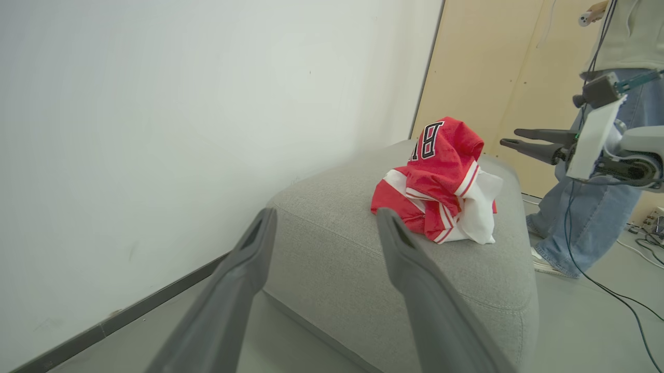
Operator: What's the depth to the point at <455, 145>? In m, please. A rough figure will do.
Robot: Somewhere near 0.42 m.
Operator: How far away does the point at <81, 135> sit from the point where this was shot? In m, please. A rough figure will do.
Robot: I'd estimate 0.45 m.
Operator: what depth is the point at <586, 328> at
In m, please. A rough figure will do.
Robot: I'd say 0.76 m.
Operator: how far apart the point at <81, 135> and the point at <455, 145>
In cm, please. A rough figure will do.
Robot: 68 cm
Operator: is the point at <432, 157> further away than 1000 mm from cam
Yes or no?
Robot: no
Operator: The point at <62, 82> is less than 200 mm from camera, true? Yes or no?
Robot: no
